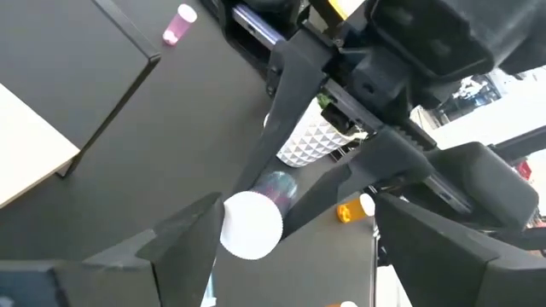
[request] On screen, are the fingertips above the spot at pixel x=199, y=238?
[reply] yes
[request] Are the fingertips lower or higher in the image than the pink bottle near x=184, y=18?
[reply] lower
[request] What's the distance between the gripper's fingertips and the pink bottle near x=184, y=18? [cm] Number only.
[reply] 39.5
